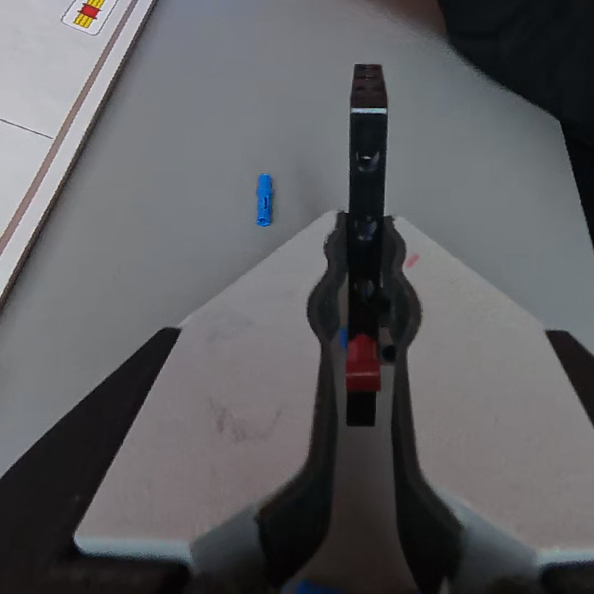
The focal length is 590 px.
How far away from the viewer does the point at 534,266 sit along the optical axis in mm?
275

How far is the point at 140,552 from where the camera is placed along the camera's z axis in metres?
0.068

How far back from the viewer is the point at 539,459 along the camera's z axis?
0.071 metres

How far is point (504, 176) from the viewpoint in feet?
1.015

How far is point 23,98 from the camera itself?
21.3 cm

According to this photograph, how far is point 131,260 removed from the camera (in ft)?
0.651
